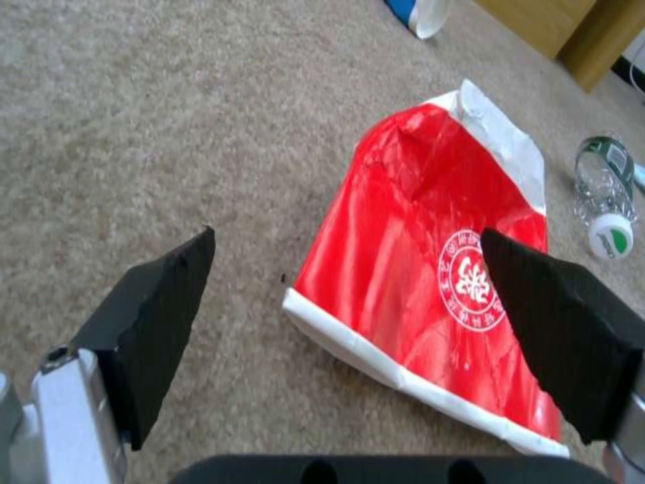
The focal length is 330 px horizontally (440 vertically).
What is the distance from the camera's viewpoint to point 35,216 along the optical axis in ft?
0.426

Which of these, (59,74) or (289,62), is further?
(289,62)

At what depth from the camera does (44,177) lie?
0.455ft

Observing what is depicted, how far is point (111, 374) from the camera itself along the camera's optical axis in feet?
0.223

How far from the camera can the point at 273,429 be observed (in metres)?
0.130

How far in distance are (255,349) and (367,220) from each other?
0.213 ft

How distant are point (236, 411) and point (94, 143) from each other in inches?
4.66

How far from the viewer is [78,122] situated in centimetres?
15.9

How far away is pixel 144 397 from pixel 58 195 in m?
0.102

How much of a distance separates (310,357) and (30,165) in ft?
0.446

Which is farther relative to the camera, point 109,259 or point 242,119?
point 242,119

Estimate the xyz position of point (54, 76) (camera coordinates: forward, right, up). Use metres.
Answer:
(0.166, -0.137, 0.063)

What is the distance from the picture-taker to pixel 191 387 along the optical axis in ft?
0.409

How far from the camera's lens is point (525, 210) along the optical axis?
165mm

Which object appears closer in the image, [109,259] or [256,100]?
[109,259]

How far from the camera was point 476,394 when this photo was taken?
14.8 cm

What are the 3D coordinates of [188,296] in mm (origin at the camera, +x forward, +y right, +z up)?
(101, -42, -13)

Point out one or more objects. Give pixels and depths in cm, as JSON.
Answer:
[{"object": "red wrapper", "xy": [431, 269], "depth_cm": 15.8}]
